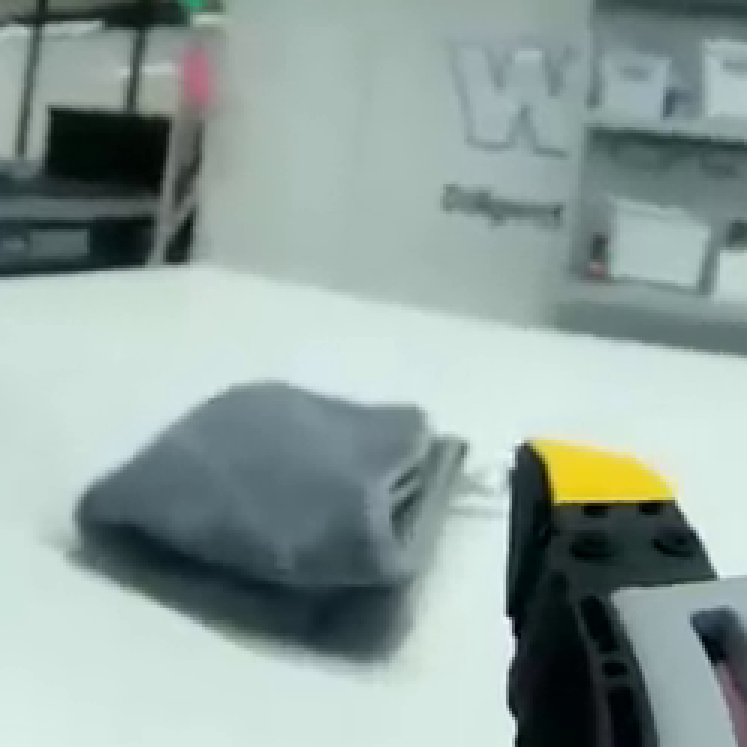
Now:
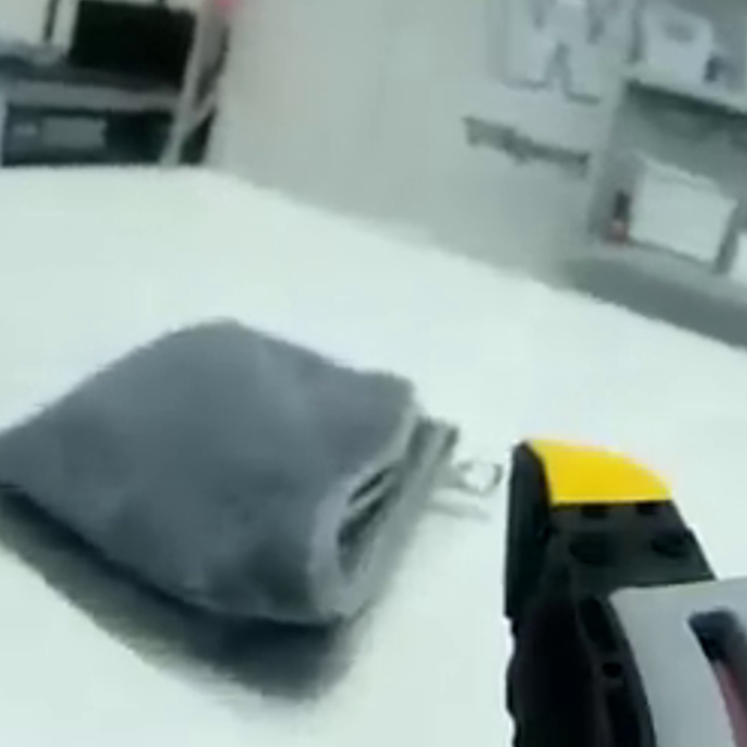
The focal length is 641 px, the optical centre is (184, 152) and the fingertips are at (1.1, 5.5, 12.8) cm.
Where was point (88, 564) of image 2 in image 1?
[181, 580]
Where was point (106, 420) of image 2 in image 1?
[186, 456]
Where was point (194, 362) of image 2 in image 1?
[247, 409]
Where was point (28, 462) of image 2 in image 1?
[127, 497]
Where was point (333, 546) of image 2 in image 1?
[386, 522]
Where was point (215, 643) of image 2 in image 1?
[301, 625]
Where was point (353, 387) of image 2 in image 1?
[375, 418]
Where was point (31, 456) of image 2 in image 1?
[128, 492]
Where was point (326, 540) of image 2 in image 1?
[381, 518]
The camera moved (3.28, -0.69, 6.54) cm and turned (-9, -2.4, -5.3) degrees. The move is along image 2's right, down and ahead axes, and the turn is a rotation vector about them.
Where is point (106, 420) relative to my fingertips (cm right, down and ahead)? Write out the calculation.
Same point in image 1: (186, 456)
Lens distortion: large, but it has little effect on this depth
Without the rotation = (186, 456) rotated by (9, 2.4, 5.3) degrees = (190, 341)
Disparity in x = 190 - 106 = 84 px
Pixels from centre = 190 - 184 = 6 px
Depth = (focal length · move right - pixels from centre · move ahead) / disparity = (641 · 3.28 - 6 · 6.54) / 84 = (2102.48 - 39.24) / 84 = 2063.24 / 84 = 24.6 cm
Right of the camera ≈ -3.2 cm
Down from the camera ≈ 11.0 cm
Offset = (right, down, depth) - fingertips = (-3.2, 11.0, 24.6) - (1.1, 5.5, 12.8) = (-4.3, 5.5, 11.8) cm
If I closed now, would that point be between the fingertips? no
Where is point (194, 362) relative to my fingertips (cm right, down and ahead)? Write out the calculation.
Same point in image 1: (247, 409)
Lens distortion: too large to triangulate
Depth ≈ 30.0 cm
Right of the camera ≈ 0.5 cm
Down from the camera ≈ 10.3 cm
Offset = (right, down, depth) - fingertips = (0.5, 10.3, 30.0) - (1.1, 5.5, 12.8) = (-0.6, 4.8, 17.2) cm
If I closed now, would that point be between the fingertips? no
